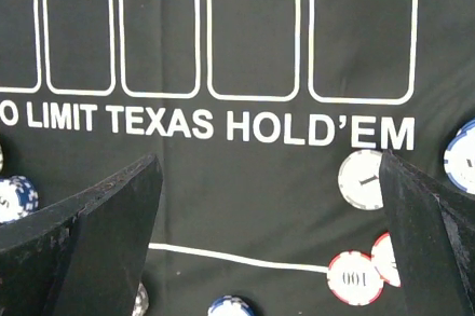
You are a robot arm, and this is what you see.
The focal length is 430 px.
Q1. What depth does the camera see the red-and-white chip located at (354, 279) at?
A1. approx. 30.2 cm

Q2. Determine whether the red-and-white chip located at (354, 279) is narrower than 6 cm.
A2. yep

